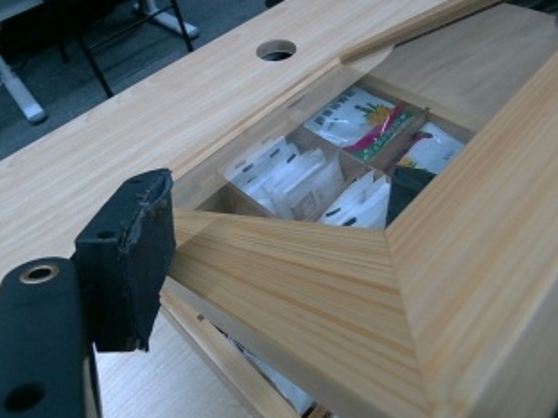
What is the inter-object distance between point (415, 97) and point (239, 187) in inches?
5.64

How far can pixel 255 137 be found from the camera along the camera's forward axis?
0.275 meters

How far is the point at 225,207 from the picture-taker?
0.259 m

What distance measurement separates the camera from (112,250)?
75 millimetres

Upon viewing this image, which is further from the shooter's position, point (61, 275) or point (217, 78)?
point (217, 78)

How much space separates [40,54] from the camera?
6.033 feet

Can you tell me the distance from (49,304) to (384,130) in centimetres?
25.6

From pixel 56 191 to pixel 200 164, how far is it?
0.190 metres

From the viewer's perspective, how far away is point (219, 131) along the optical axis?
15.55 inches

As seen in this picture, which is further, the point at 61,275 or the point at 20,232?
the point at 20,232

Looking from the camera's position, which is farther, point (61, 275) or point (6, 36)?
point (6, 36)

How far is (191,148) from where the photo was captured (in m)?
0.382

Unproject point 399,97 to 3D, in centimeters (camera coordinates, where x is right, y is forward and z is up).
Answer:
(8.7, 29.0, 8.1)

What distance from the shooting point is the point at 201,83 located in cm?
44.8

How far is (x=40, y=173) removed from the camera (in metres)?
0.374

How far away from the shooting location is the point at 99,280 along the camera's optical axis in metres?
0.077

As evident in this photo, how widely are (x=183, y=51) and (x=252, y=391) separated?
1832mm

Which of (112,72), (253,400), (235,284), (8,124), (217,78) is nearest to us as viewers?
(235,284)

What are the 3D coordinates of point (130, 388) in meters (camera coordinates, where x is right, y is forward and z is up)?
(-0.096, 0.245, -0.116)

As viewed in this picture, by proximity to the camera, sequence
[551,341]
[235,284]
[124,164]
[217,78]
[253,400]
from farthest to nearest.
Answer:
[217,78] → [124,164] → [253,400] → [235,284] → [551,341]

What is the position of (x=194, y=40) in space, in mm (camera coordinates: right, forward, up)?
(-399, 1806, 795)

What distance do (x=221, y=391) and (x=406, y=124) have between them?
0.718 feet

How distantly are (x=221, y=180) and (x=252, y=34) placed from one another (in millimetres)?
328
